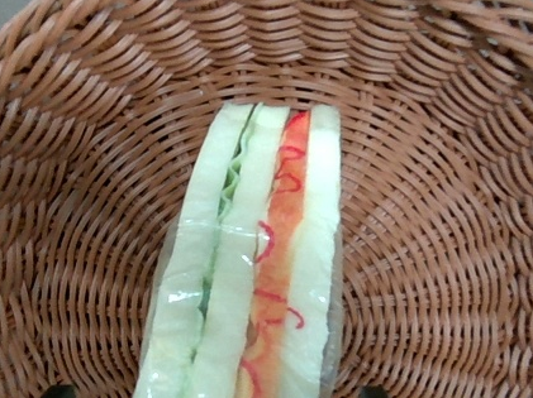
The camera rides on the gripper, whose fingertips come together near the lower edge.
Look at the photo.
Question: From the tips of the fingers, how far is it to the sandwich seen at (242, 335) (mm)? Reply in plain English.
Answer: Measured from the fingertips, the sandwich seen at (242, 335) is 40 mm away.

